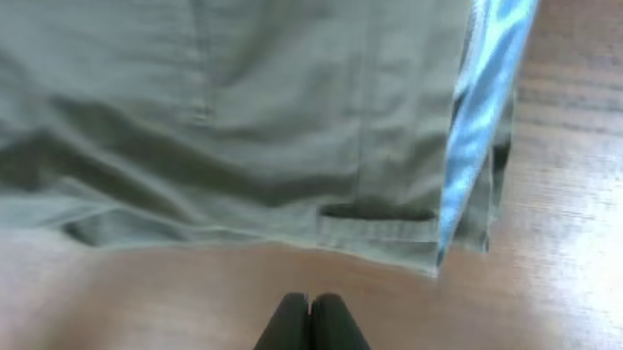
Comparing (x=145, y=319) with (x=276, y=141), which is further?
(x=145, y=319)

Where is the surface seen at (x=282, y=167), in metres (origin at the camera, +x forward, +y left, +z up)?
(0.242, 0.014, 0.004)

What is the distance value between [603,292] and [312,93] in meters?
0.177

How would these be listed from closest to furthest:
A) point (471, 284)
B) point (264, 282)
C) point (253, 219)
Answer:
point (253, 219)
point (471, 284)
point (264, 282)

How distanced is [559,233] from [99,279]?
0.278m

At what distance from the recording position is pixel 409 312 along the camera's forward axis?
0.290 metres

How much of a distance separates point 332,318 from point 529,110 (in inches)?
6.48

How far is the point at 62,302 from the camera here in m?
0.360

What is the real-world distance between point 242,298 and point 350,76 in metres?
0.167

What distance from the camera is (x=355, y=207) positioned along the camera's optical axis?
0.779ft

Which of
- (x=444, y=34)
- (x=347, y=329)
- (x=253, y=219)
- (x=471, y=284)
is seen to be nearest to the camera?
(x=347, y=329)

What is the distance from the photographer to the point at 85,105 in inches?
9.94

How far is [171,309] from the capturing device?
33.6cm

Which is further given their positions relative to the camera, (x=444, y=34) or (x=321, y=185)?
(x=321, y=185)

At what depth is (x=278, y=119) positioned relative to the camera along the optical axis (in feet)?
0.759

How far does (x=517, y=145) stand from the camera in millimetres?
220

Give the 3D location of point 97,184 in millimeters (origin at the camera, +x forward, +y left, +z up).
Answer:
(257, 109, -4)

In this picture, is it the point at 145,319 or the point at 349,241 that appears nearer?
the point at 349,241

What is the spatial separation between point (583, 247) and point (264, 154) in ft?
0.522

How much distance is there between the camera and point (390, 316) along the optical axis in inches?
11.62

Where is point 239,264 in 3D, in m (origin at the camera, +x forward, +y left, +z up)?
(0.299, 0.042, -0.052)

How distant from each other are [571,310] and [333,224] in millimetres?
135

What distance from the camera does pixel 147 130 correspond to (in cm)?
25.1
